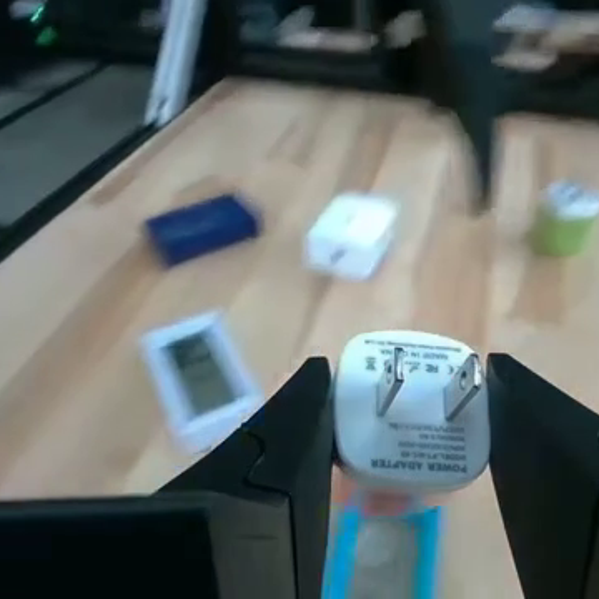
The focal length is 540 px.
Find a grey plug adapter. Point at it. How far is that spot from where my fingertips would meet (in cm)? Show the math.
Where the fingertips would meet: pixel (420, 387), depth ≈ 10.9 cm
Grey plug adapter: pixel (410, 398), depth ≈ 10.1 cm
Ahead = object depth - fingertip depth = 10.1 - 10.9 = -0.8 cm
Right of the fingertips ≈ -0.3 cm
Down from the fingertips ≈ 0.1 cm
Total distance = √(ahead² + right² + down²) = √((-0.8)² + (-0.3)² + 0.1²) = 0.9 cm
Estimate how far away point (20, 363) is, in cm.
25.3
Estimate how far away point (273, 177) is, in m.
0.394
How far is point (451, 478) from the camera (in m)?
0.095
